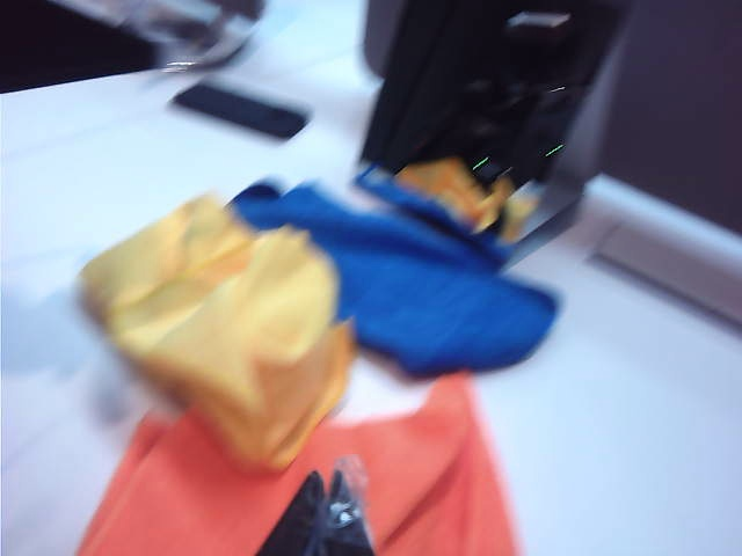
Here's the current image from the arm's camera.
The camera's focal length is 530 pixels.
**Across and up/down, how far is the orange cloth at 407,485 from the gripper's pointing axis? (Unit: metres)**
right: 0.022, down: 0.162

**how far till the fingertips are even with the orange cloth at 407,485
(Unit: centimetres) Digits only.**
12.1

